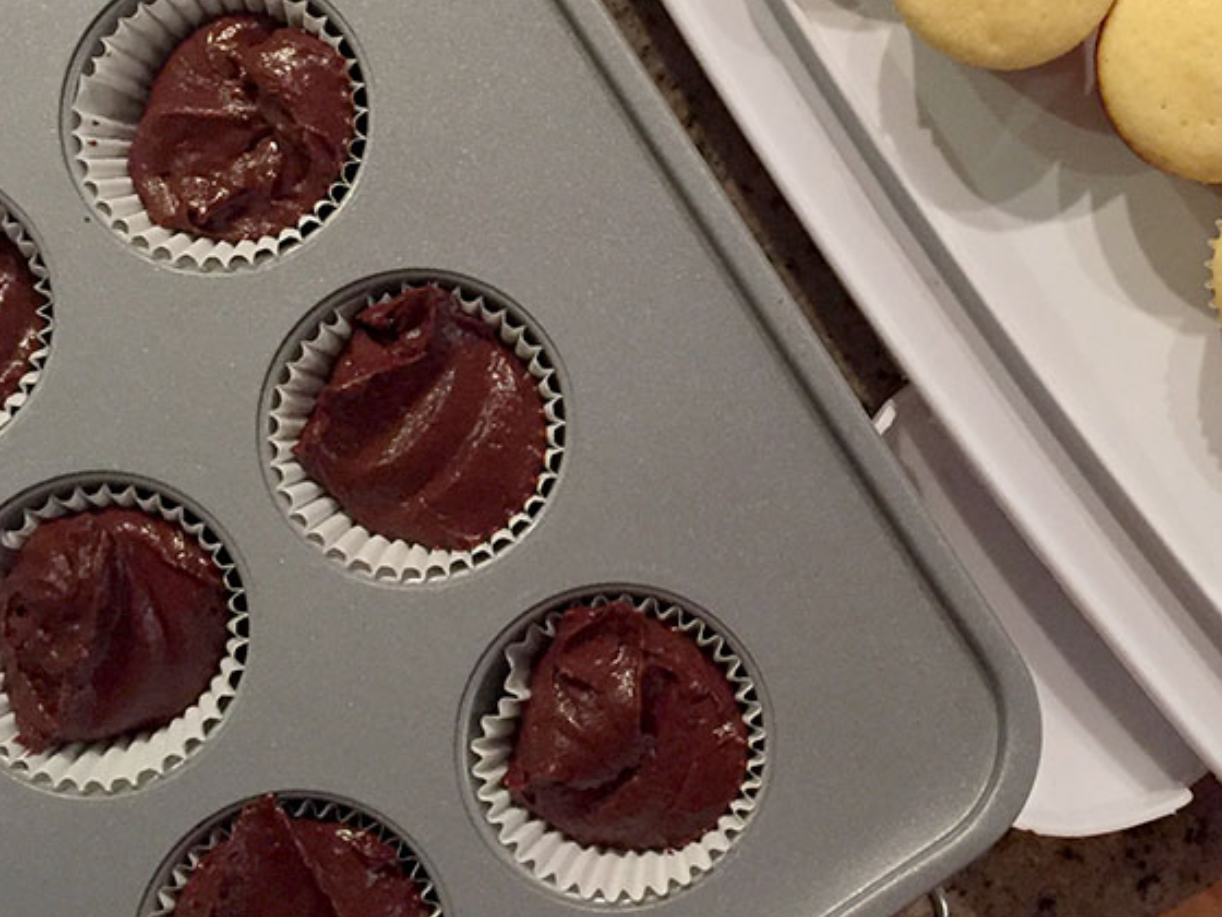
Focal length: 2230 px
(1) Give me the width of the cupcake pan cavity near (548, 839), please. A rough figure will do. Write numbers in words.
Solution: Five centimetres
